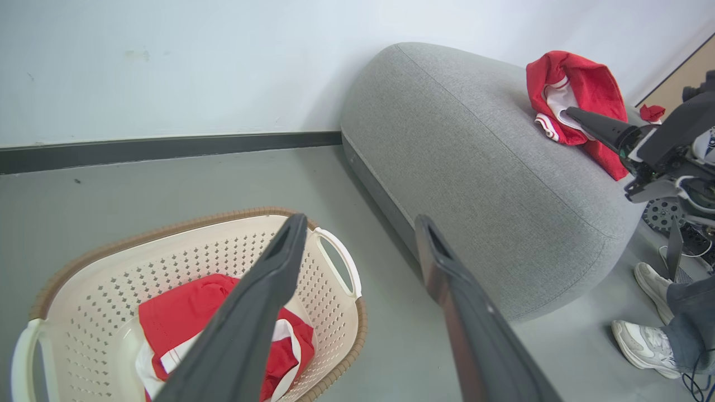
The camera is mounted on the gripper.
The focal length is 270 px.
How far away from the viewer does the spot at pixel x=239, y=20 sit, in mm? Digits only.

407

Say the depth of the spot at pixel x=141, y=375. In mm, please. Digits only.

301

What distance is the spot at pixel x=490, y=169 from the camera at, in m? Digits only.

0.392

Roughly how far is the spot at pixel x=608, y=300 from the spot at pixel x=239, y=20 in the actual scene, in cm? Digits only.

120.6

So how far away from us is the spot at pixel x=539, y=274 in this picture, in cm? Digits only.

37.0

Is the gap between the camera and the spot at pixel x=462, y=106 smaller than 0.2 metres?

no

